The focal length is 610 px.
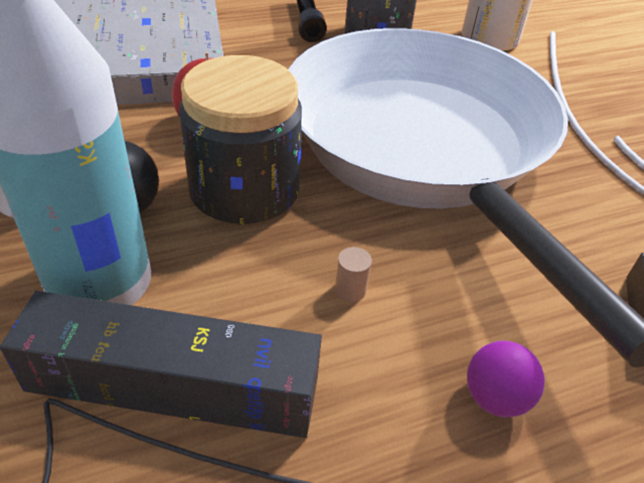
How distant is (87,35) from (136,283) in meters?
0.317

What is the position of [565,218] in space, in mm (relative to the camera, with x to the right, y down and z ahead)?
(193, -18, 483)

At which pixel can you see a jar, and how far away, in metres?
(242, 138), 0.398 metres

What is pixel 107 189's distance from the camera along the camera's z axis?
330mm

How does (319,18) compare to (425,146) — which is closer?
(425,146)

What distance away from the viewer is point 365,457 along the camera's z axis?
0.333m

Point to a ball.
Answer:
[505, 378]

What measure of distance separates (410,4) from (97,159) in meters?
0.428

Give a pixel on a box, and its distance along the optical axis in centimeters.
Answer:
[165,362], 31.5 centimeters

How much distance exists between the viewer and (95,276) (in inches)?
14.24

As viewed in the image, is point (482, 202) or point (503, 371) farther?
point (482, 202)

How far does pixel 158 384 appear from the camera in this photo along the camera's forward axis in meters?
0.320

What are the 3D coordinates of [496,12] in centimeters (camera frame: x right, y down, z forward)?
(18.4, -24.1, 63.9)

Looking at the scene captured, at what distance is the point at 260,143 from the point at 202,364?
15.6 cm

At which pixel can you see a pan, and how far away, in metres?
(450, 135), 0.548 metres

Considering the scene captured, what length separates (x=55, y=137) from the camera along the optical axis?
0.292 metres

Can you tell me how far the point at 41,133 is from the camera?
288 mm

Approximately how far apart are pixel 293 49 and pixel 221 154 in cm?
28.9

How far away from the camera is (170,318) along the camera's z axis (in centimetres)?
33.5

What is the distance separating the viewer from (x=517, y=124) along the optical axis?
1.828ft

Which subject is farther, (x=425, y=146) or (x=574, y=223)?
(x=425, y=146)
